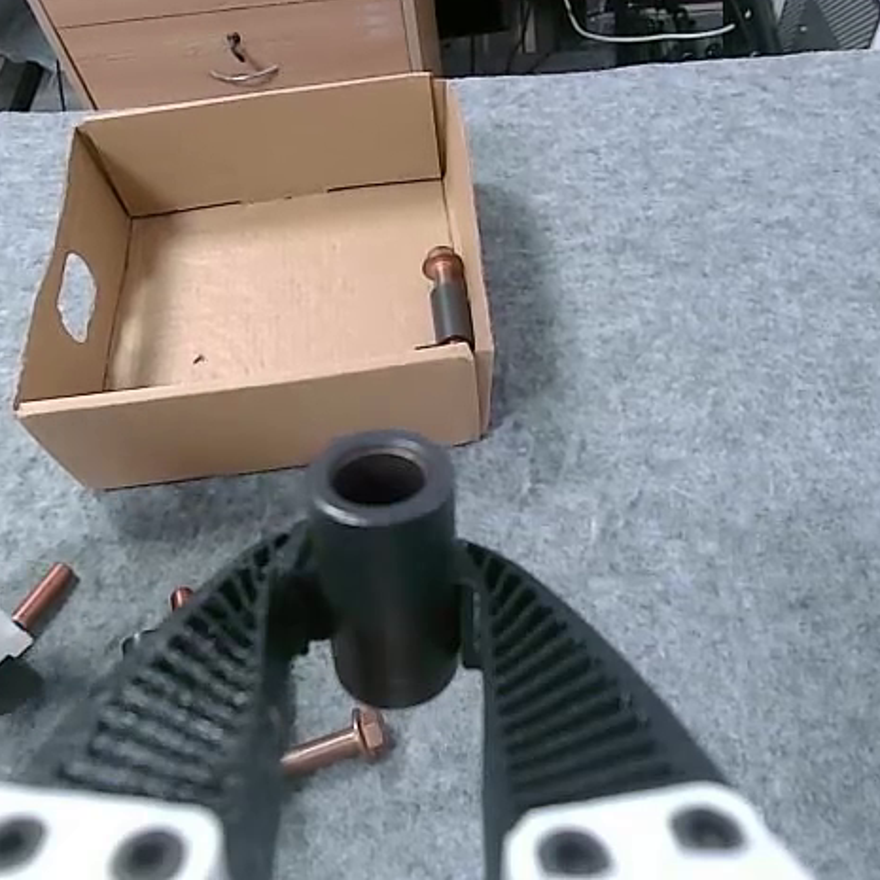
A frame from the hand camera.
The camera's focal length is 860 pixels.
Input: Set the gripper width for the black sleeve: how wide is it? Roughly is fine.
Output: It measures about 2 centimeters.
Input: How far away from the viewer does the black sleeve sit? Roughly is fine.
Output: I'd estimate 12 centimeters.
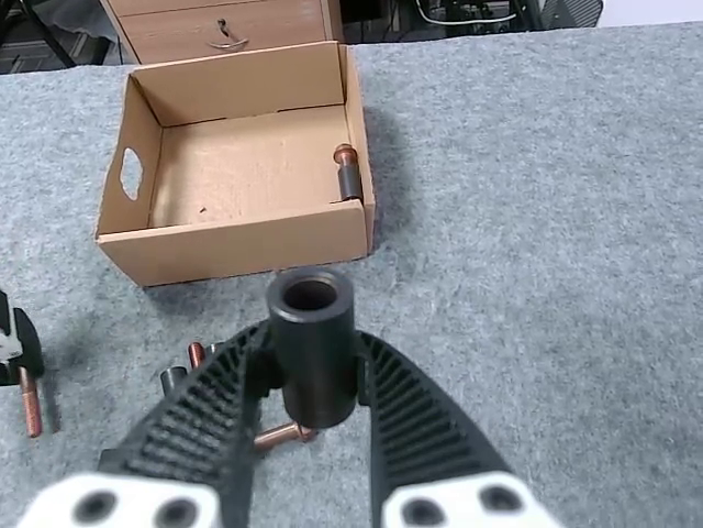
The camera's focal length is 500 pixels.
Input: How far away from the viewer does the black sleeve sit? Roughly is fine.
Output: I'd estimate 11 centimeters.
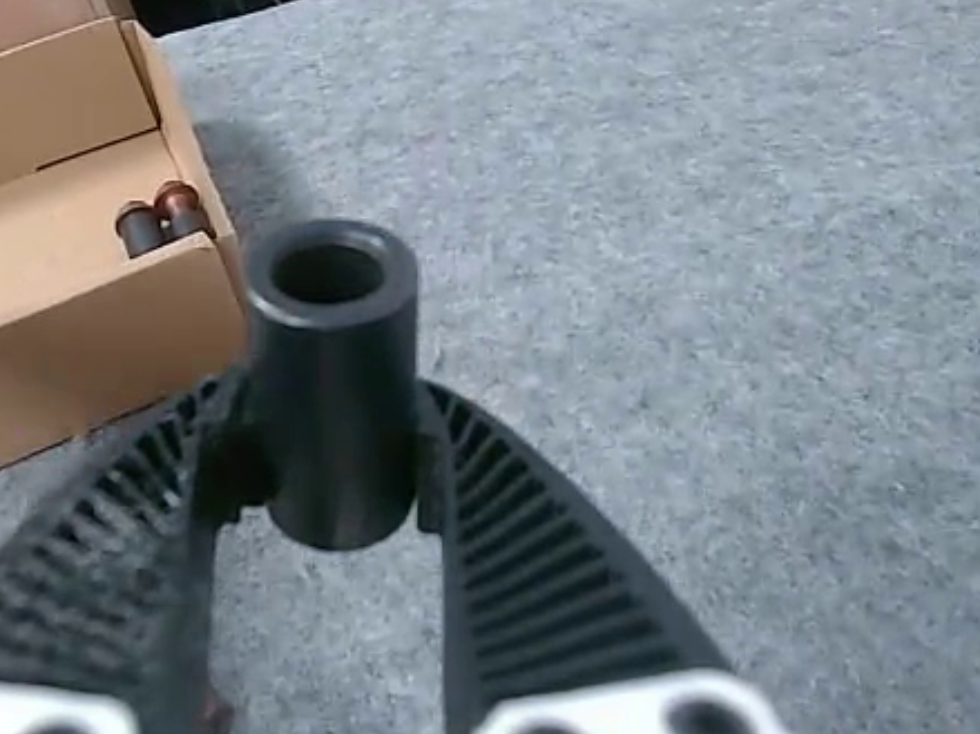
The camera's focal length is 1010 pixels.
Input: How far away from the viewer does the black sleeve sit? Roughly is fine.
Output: I'd estimate 11 centimeters.
